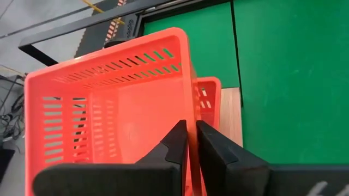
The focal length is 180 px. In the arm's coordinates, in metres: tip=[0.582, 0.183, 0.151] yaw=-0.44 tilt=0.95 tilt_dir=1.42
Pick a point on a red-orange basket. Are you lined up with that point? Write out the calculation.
Red-orange basket: at (110, 109)
Where the gripper would land if lowered vertically: (226, 168)
Gap right in the picture ≈ -0.109 m
Gap up in the picture ≈ 0.055 m
Picture right, in the arm's axes = (cos(yaw), sin(yaw)) = (cos(-0.44), sin(-0.44)) = (0.905, -0.426)
Picture up, in the arm's axes = (-sin(yaw), cos(yaw)) = (0.426, 0.905)
Move = gap right × picture right + gap up × picture up = -0.109 × (0.905, -0.426) + 0.055 × (0.426, 0.905) = (-0.075, 0.096) m
Goal = tip + move = (0.582, 0.183) + (-0.075, 0.096) = (0.507, 0.279) m
Distance to move = √((-0.075)² + 0.096²) = 0.122 m
Lined up (within 0.02 m)? 0.122 ≥ 0.02, so no
